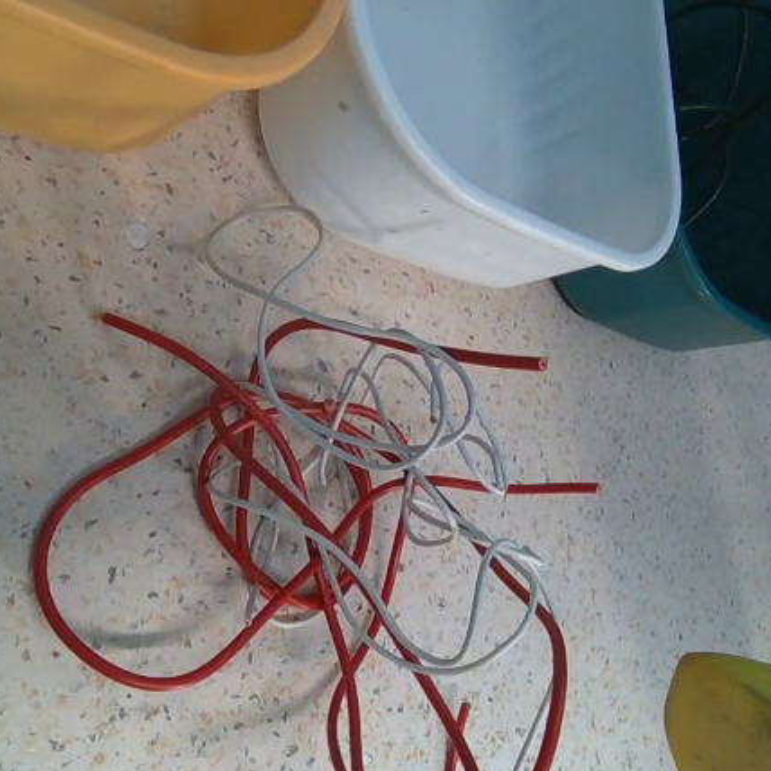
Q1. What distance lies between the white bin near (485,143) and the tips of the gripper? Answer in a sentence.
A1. The white bin near (485,143) is located 27.2 cm from the end effector's fingertips.

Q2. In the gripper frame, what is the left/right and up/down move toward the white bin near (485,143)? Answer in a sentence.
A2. The sideways and vertical offset from the gripper's axis to the white bin near (485,143) is 7.1 cm to the right and 4.7 cm up.

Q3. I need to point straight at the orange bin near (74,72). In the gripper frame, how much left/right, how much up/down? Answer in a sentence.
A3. The in-plane displacement from the gripper axis to the orange bin near (74,72) amounts to 5.0 cm to the left and 7.3 cm up.

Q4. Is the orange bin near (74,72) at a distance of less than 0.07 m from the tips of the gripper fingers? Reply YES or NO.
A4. NO

